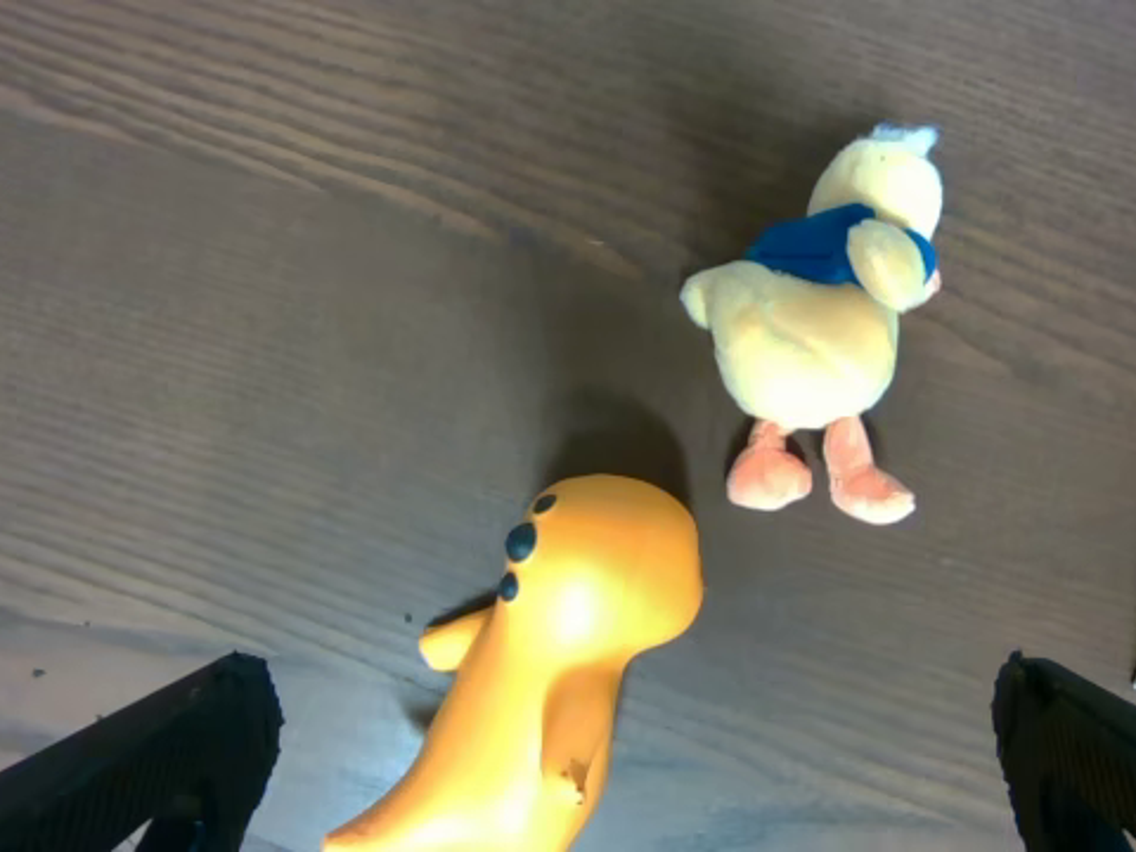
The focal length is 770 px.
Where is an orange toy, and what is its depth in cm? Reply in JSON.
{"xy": [599, 590], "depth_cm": 24.1}
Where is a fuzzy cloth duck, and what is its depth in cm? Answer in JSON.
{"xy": [798, 308], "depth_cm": 25.5}
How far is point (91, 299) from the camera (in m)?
0.303
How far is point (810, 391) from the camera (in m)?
0.263
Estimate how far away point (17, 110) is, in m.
0.311
